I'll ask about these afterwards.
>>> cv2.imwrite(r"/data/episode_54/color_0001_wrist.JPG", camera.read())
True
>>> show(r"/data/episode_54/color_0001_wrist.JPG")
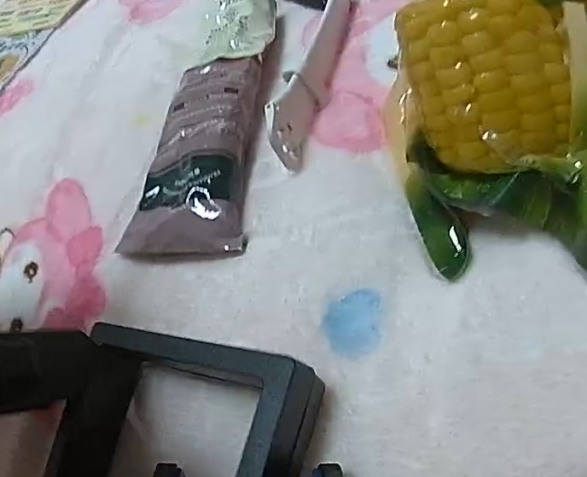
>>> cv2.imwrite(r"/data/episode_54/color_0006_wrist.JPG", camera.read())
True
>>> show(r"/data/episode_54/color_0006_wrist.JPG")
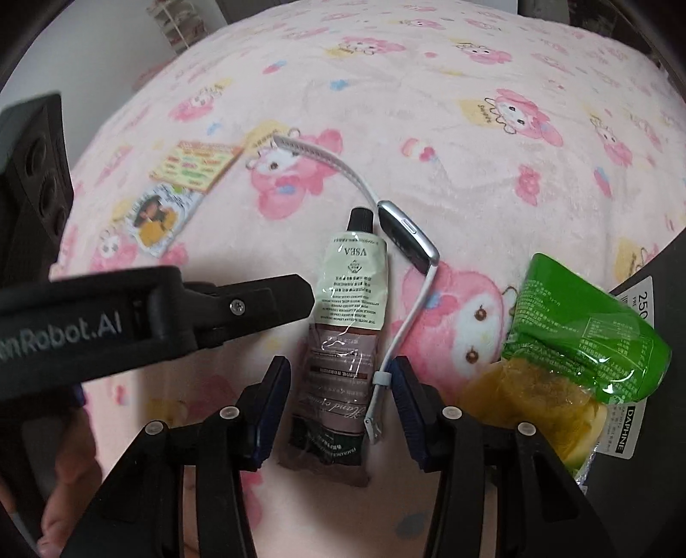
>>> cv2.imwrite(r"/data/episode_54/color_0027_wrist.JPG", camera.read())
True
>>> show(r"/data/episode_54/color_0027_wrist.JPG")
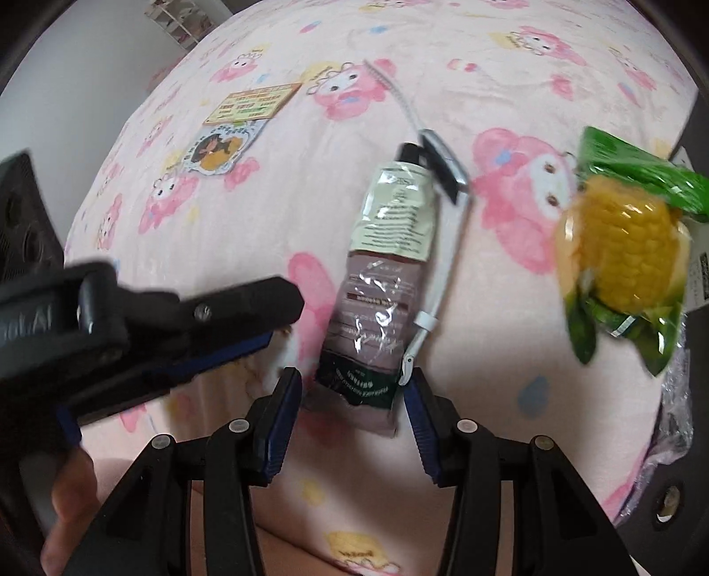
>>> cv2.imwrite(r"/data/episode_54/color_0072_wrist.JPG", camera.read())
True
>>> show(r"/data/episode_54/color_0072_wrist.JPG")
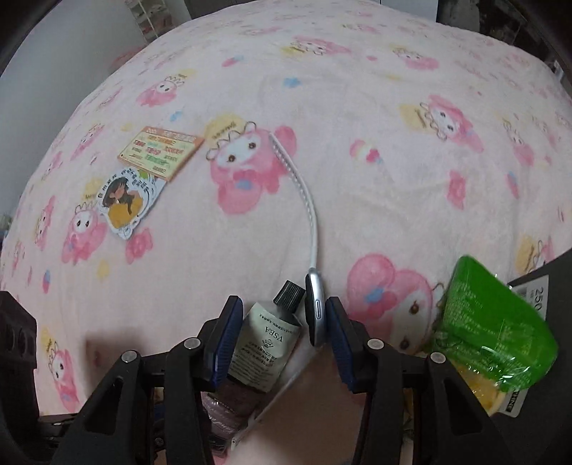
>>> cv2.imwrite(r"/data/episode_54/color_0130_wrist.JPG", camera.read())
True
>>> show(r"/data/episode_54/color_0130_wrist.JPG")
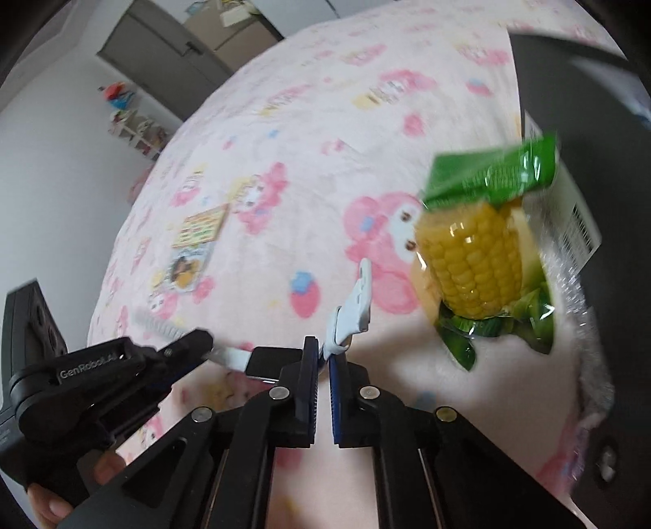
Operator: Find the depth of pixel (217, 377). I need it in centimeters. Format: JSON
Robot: {"answer_cm": 18.6}
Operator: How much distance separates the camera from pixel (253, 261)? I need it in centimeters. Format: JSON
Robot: {"answer_cm": 21.3}
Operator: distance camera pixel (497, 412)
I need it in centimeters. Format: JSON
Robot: {"answer_cm": 8.7}
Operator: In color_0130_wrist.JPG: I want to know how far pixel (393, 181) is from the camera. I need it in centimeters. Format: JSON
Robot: {"answer_cm": 16.9}
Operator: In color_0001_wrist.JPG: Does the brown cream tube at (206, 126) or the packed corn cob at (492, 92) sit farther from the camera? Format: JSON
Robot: {"answer": "brown cream tube"}
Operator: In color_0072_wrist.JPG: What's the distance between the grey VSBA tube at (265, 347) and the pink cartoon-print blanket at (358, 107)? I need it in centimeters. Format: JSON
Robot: {"answer_cm": 20.2}
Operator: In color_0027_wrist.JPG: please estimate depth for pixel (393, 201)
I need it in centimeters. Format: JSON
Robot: {"answer_cm": 11.7}
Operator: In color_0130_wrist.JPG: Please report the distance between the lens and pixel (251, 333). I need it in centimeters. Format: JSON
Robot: {"answer_cm": 18.5}
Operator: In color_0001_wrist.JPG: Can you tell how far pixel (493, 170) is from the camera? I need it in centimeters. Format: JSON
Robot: {"answer_cm": 12.7}
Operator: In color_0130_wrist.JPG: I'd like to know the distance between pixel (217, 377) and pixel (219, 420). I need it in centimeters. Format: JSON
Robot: {"answer_cm": 13.4}
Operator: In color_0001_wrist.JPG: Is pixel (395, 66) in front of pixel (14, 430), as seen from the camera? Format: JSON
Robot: {"answer": false}
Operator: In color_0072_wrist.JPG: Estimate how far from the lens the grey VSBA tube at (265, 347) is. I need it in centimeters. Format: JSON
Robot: {"answer_cm": 10.9}
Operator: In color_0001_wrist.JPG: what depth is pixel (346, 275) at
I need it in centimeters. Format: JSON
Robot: {"answer_cm": 14.1}
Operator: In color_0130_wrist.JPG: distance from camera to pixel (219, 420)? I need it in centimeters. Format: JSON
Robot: {"answer_cm": 6.9}
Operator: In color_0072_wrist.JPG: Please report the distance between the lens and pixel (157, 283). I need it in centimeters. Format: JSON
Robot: {"answer_cm": 13.7}
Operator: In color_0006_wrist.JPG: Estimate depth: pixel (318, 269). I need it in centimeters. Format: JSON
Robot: {"answer_cm": 14.1}
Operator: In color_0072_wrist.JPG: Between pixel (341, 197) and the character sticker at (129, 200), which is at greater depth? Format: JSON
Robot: {"answer": "character sticker at (129, 200)"}
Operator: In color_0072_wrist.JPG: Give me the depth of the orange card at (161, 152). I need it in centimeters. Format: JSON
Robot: {"answer_cm": 17.9}
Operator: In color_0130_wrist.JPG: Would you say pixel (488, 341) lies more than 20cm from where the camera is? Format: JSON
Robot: {"answer": false}
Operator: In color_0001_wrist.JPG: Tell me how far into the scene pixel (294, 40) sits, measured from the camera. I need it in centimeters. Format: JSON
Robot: {"answer_cm": 19.8}
